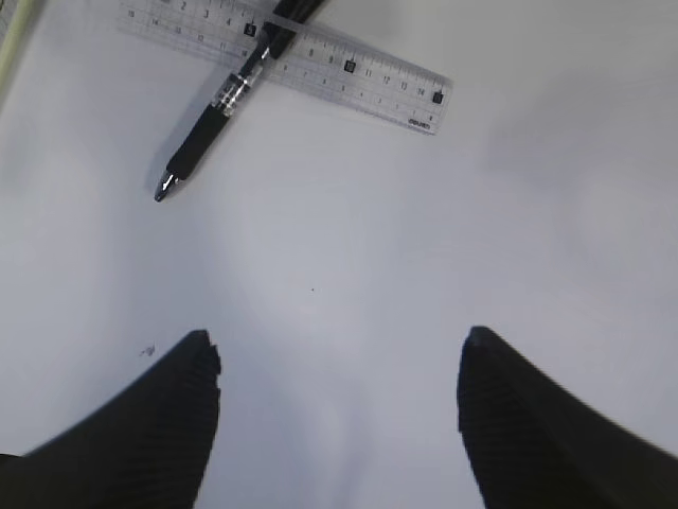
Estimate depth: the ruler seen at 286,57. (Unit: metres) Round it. About 0.25 metres.
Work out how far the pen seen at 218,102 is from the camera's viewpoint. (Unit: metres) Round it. I'd say 0.25 metres.
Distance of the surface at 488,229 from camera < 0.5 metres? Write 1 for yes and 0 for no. 1
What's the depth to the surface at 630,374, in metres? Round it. Somewhere near 0.33 metres.
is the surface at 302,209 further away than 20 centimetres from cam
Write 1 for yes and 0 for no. 1
